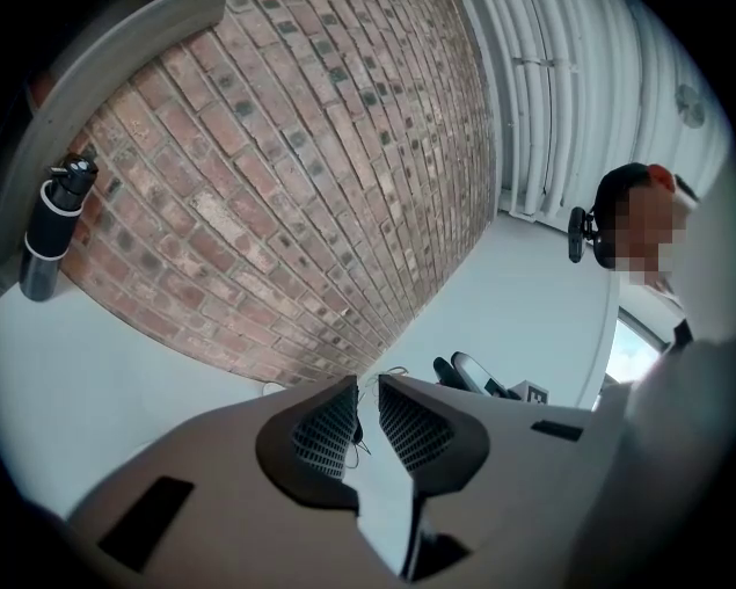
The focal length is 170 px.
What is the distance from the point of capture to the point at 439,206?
2.329ft

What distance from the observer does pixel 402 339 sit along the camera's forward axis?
1.054 metres

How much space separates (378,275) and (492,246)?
1.103m

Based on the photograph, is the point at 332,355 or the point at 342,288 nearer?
the point at 342,288

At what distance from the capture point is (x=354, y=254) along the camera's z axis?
0.545m

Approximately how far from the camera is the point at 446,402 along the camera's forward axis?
62 millimetres

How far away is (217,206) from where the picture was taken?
263mm

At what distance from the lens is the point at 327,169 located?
14.39 inches

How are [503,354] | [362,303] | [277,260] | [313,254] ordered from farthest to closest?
[503,354], [362,303], [313,254], [277,260]

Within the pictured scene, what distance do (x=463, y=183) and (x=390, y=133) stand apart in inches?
21.64

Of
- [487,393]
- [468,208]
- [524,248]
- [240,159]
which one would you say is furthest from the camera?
[524,248]

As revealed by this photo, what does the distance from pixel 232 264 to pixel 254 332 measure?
208mm

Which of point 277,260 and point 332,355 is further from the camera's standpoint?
point 332,355

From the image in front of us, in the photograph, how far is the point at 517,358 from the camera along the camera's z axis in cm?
78.4

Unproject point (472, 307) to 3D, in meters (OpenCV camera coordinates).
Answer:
(0.658, 0.085, 1.014)

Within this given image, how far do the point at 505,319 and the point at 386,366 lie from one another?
788mm

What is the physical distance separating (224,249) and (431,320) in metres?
1.062

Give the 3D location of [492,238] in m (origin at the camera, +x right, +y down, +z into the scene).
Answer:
(1.005, -0.455, 1.218)

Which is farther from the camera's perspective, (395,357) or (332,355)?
(395,357)

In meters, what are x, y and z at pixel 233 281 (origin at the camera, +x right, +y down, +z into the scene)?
(-0.316, -0.031, 0.353)

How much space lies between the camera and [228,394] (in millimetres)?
383

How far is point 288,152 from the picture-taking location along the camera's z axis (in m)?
0.294

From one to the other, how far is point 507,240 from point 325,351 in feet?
5.023
